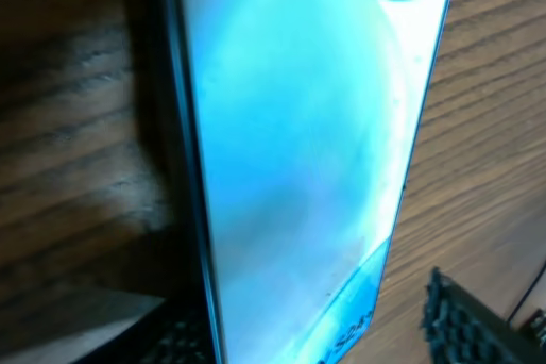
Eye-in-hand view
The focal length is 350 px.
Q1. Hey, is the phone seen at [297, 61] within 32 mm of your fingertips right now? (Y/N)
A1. N

